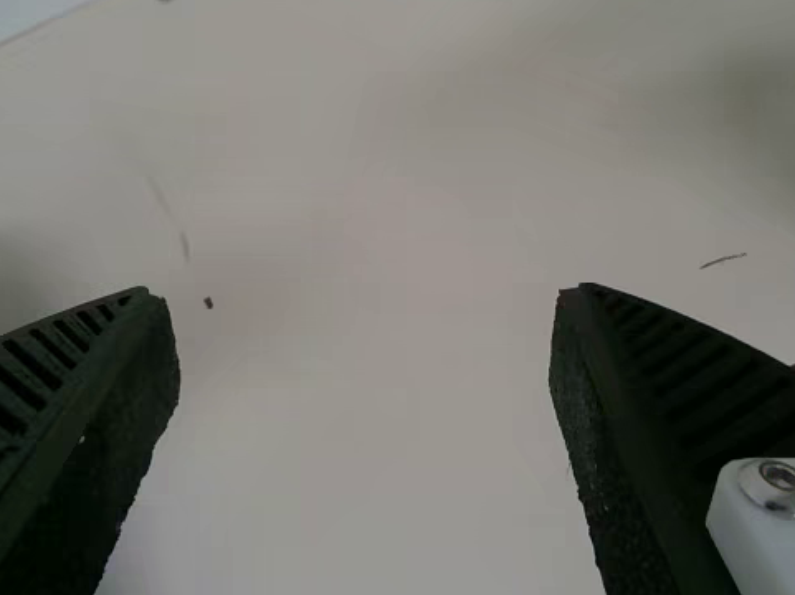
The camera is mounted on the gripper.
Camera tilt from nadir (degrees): 15°
